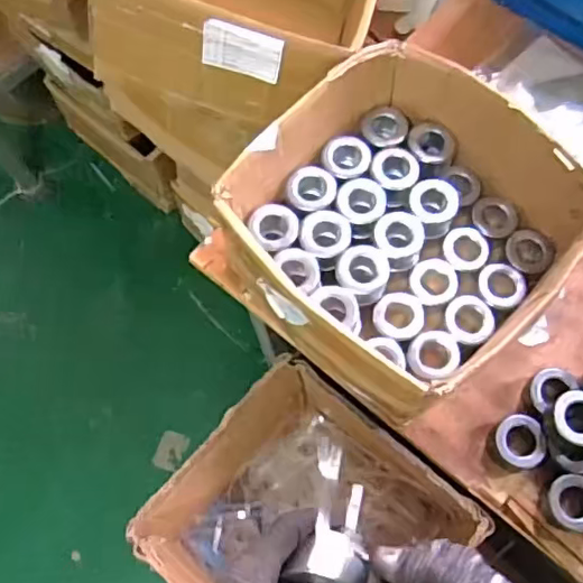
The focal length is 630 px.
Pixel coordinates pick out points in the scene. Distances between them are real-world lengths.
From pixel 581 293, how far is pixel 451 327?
20.0cm

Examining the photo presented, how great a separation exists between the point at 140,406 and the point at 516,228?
100.1 centimetres

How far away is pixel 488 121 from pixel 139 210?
1.016m

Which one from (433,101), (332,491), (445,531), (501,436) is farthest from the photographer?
(332,491)

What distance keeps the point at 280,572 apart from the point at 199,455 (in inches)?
14.49

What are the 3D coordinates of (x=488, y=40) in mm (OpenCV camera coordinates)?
(300, -380, 945)

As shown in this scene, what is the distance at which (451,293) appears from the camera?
76.7cm

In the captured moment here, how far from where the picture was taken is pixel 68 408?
1472 mm

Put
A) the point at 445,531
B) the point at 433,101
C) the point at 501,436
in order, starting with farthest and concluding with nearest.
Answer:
the point at 445,531, the point at 433,101, the point at 501,436

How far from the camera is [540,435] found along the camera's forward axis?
706 mm

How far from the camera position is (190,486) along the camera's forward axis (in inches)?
30.98

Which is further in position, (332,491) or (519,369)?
(332,491)

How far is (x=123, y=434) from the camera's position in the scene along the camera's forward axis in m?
1.477

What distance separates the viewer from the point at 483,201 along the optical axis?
0.824 metres

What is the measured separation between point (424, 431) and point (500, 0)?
67.8 cm

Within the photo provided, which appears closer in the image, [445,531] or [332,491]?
[445,531]

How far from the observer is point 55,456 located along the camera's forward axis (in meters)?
1.442

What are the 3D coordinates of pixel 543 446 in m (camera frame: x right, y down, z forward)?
(0.289, 0.178, 0.703)

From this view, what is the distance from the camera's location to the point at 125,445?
147.1 centimetres

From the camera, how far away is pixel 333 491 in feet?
3.105

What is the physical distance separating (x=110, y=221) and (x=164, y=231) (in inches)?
5.31

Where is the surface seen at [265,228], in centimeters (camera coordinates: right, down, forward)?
(-3.0, -7.6, 76.4)

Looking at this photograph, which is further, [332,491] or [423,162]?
[332,491]
